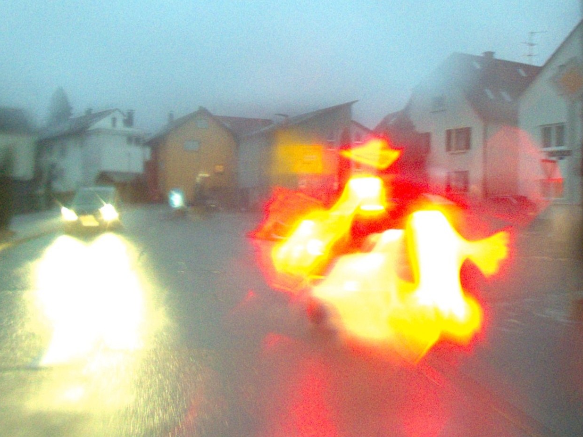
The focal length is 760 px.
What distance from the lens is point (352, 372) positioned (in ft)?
25.2

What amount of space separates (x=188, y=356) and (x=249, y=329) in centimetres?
141

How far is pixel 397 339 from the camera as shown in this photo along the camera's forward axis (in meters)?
8.24

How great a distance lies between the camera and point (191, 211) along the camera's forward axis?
37537 millimetres

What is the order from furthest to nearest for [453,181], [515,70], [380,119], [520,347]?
[453,181]
[380,119]
[515,70]
[520,347]

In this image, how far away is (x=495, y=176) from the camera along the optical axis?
47.4 m

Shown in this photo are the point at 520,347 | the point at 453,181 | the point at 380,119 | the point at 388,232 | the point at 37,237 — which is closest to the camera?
the point at 520,347

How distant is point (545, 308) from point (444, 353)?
9.94 feet

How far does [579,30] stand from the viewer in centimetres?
4025

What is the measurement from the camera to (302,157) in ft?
105

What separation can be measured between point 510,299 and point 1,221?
18359 mm

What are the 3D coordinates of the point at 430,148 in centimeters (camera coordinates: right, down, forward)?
(925, -445, 5073)

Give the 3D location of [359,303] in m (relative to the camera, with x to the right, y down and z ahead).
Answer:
(0.74, 0.88, 8.33)

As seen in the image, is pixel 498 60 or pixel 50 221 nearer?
pixel 498 60

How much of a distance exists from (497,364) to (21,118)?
53156 mm

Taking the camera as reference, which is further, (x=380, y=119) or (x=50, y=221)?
(x=380, y=119)

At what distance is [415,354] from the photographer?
7.59m

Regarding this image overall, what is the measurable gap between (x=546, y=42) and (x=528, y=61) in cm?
30

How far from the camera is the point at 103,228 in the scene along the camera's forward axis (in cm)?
2592

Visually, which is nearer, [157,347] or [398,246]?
[157,347]

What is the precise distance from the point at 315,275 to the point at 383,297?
0.80 meters

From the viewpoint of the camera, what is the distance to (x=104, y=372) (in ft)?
21.9

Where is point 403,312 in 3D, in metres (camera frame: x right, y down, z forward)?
(1.20, 0.97, 8.26)
